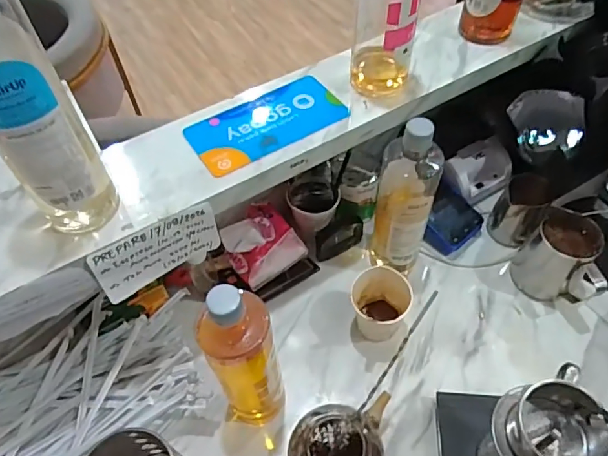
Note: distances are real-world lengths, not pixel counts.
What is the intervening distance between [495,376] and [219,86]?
77.37 inches

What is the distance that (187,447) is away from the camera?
22.81 inches

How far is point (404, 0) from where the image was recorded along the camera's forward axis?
0.472 metres

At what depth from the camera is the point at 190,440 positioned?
585 millimetres

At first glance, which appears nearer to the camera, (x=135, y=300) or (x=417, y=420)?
(x=417, y=420)

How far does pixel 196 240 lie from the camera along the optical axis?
511 millimetres

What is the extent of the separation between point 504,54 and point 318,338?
1.474ft

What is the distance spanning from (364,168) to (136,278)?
0.362m

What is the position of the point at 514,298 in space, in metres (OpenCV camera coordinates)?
(0.305, 0.101, 0.681)

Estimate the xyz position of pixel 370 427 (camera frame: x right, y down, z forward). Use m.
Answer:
(0.078, 0.235, 0.555)

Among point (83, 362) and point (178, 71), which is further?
point (178, 71)

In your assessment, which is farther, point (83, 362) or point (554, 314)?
point (554, 314)

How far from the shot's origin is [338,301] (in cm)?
67.7

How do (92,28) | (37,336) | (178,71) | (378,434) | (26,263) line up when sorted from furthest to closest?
1. (178,71)
2. (92,28)
3. (37,336)
4. (378,434)
5. (26,263)

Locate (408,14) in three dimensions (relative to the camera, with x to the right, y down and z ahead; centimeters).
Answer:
(10.7, -21.9, 48.3)

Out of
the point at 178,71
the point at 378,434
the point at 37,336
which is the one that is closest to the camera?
the point at 378,434

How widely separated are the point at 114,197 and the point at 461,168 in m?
0.510

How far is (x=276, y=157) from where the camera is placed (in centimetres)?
51.7

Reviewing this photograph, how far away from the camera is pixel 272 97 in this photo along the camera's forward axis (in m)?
0.570

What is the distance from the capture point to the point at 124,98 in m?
1.685

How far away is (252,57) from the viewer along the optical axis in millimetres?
2369

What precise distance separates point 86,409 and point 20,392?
0.316 ft

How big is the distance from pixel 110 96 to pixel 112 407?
1.322 m
